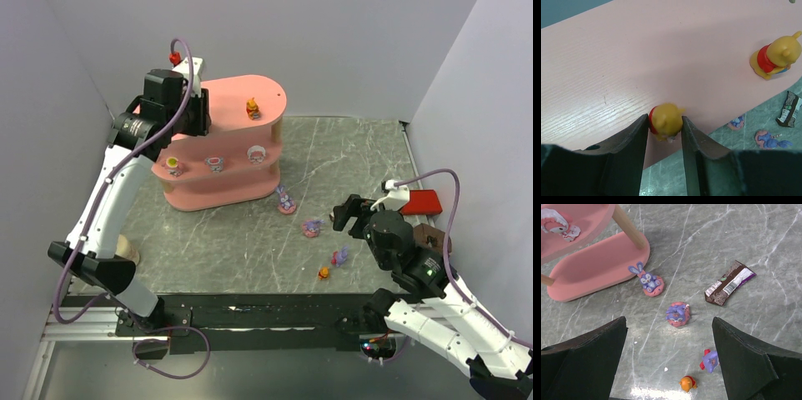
how far away is the orange bear at (664, 123) from the camera in this shot
Round it. Say it as you would aloud.
thirteen centimetres
What is the distance between the camera and the spot at pixel (773, 28)? Round it. Say it as you would aloud.
nineteen centimetres
As seen in the photo, which lies farther from the camera: the spot at pixel (758, 140) or the shelf at (623, 61)?
the spot at pixel (758, 140)
Distance of the shelf at (623, 61) relative to the spot at pixel (571, 87)? Round it. Say it as you would aloud.
six centimetres
How much is the distance from the spot at pixel (558, 134) to the orange bear at (664, 123)? Round it. Say it as you would aloud.
eleven centimetres
Give me the depth of the spot at pixel (558, 134). Round it. Say it as you would aloud.
fifteen centimetres
